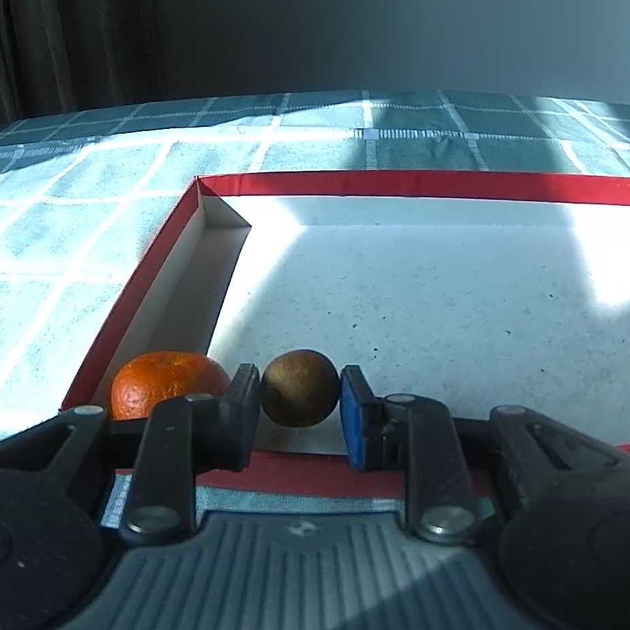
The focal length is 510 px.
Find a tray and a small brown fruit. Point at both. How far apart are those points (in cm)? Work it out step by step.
Tray: at (475, 292), depth ≈ 24.6 cm
Small brown fruit: at (302, 378), depth ≈ 14.4 cm
Gap across the image ≈ 8.9 cm
Depth gap = 24.6 - 14.4 = 10.2 cm
Total distance = √(gap across the image² + depth gap²) = √(8.9² + 10.2²) = 13.5 cm
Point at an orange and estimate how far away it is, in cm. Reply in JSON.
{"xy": [152, 378], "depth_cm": 16.2}
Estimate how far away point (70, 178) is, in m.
0.399
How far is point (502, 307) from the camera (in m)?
0.236
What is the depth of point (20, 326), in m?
0.241
